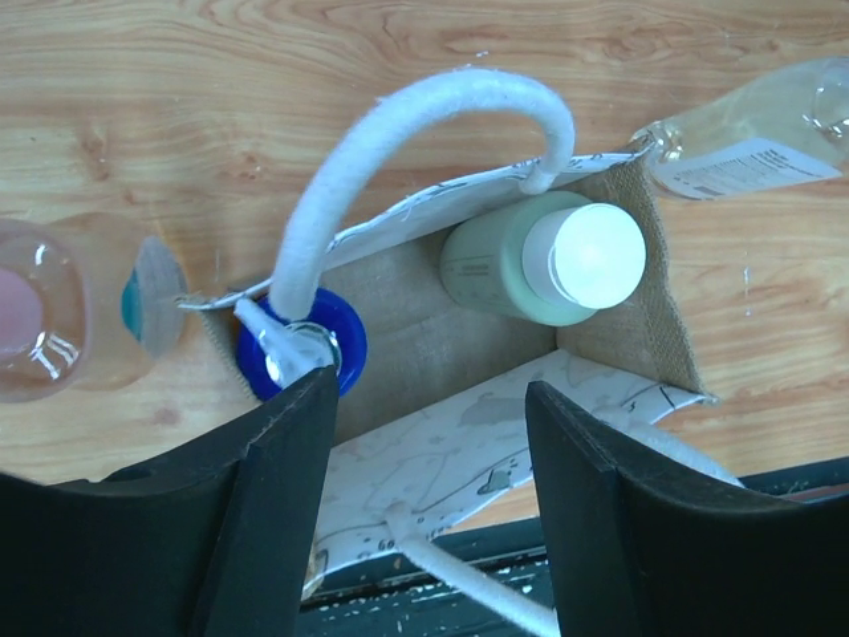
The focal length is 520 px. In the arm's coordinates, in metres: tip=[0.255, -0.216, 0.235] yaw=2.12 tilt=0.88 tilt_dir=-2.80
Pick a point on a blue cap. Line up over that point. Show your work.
Blue cap: at (332, 312)
Going straight down, the gripper lands at: (354, 343)
Gap right in the image ≈ -0.023 m
Gap up in the image ≈ 0.021 m
Image right, in the arm's axes = (cos(yaw), sin(yaw)) = (cos(2.12), sin(2.12)) = (-0.522, 0.853)
Image up, in the arm's axes = (-sin(yaw), cos(yaw)) = (-0.853, -0.522)
Move = gap right * image right + gap up * image up = -0.023 * (-0.522, 0.853) + 0.021 * (-0.853, -0.522) = (-0.006, -0.031) m
Goal = tip + move = (0.255, -0.216) + (-0.006, -0.031) = (0.249, -0.247) m
Distance to move = sqrt((-0.006)^2 + (-0.031)^2) = 0.032 m
Lined up before moving (within 0.02 m)? 0.032 >= 0.02, so no
